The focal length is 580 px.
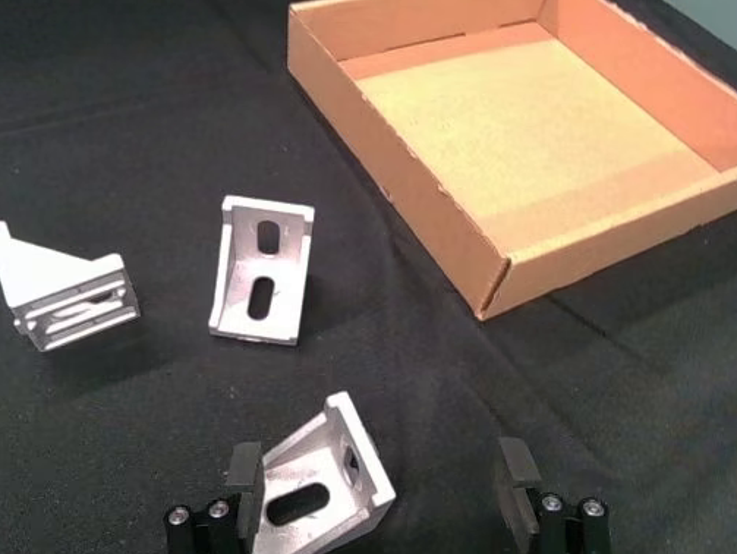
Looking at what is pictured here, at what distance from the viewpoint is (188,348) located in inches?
8.88

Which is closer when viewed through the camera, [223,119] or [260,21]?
[223,119]

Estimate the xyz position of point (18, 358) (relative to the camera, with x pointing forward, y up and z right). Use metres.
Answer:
(0.212, -0.031, -0.133)

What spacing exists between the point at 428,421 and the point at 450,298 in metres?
0.060

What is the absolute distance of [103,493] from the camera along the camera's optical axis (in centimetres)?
19.1

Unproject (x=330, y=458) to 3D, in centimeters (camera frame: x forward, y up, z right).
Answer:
(19.9, -6.2, -1.3)

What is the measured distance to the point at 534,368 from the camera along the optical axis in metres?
0.245

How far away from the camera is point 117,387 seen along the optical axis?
212 millimetres

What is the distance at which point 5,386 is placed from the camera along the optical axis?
8.08 inches

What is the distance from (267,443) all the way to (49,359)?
0.295 ft

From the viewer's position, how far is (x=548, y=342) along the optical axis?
0.254 m

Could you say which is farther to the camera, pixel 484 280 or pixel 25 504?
pixel 484 280

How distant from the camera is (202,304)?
0.781 feet

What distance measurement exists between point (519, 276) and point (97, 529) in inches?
7.00

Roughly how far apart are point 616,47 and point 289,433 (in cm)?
31.9

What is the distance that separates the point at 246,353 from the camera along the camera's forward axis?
228mm

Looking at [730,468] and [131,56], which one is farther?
[131,56]

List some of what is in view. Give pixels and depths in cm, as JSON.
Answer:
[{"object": "angle iron", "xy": [308, 494], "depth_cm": 19.7}]
